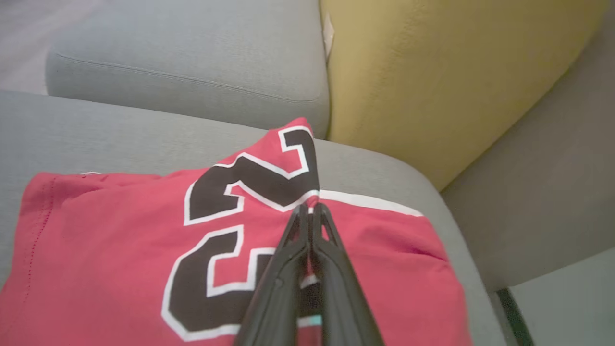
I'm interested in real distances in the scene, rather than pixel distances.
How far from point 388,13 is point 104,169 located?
41.2 centimetres

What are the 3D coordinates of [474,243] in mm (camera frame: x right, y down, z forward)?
(358, 112, 499)

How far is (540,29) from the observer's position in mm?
294

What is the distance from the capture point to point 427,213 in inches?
13.30

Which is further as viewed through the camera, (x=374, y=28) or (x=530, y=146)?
(x=530, y=146)

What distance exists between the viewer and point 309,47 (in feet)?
2.14

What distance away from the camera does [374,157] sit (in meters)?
0.40

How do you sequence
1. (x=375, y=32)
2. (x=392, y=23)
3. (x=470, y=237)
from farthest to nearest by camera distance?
(x=470, y=237)
(x=375, y=32)
(x=392, y=23)

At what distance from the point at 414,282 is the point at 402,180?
20.6cm

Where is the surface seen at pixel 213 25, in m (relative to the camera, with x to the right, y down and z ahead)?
(-0.222, -0.391, 0.544)

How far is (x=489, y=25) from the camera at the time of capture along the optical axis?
29.5 cm

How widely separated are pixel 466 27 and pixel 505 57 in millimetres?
81

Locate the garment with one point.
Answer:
(119, 231)

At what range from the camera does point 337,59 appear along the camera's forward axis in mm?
555

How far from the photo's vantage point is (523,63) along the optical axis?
0.33 metres

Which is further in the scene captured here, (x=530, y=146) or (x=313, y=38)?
(x=313, y=38)

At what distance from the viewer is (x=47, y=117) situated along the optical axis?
0.27 m

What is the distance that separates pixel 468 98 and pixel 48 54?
738 mm
